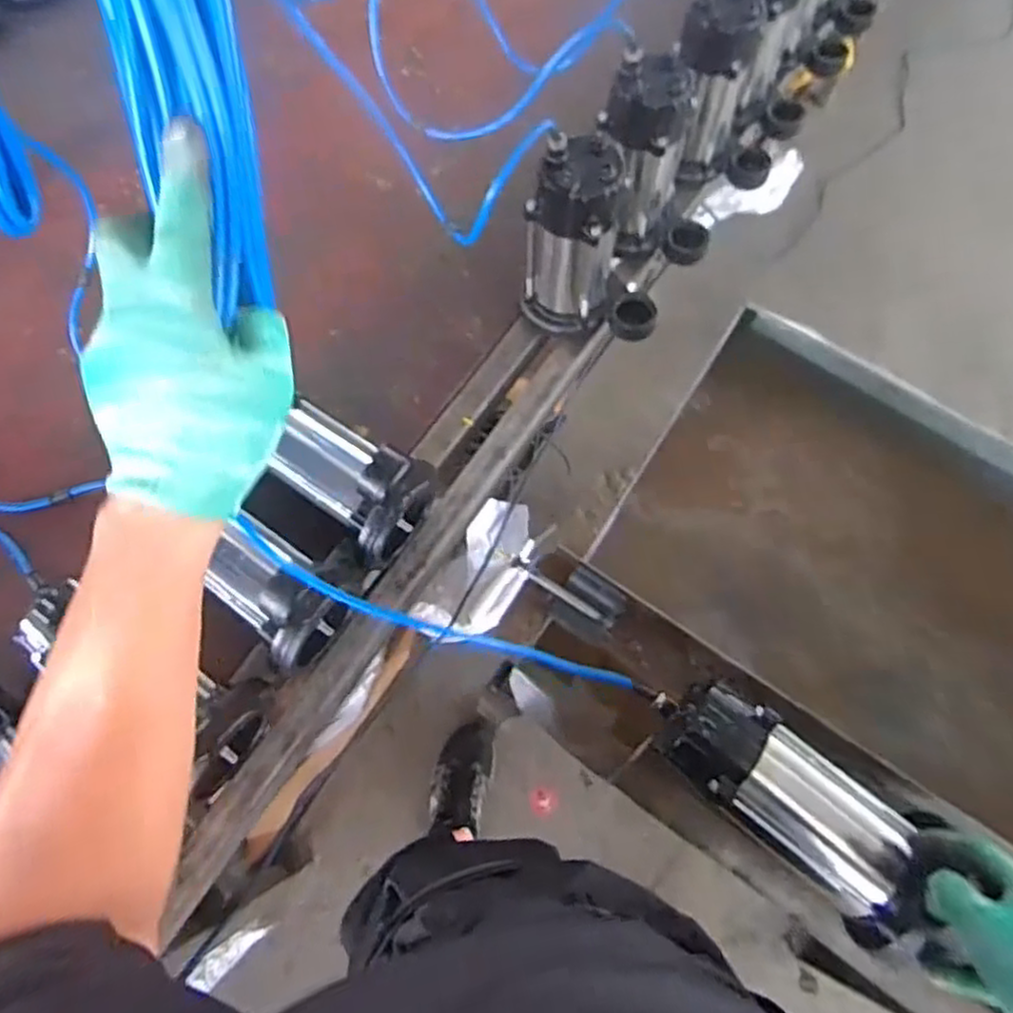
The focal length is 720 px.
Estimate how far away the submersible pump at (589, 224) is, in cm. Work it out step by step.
Edges: (593, 134), (588, 332)
Physical size ≈ 22.6 cm
Apparent size = √((593 - 588)² + (332 - 134)²) = 198 px
Depth = focal length · physical size / apparent size = 720 · 22.6 / 198 = 82.2 cm
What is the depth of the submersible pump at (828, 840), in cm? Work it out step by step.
Edges: (683, 695), (954, 955)
Physical size ≈ 31.9 cm
Apparent size = √((954 - 683)² + (955 - 695)²) = 376 px
Depth = focal length · physical size / apparent size = 720 · 31.9 / 376 = 61.1 cm
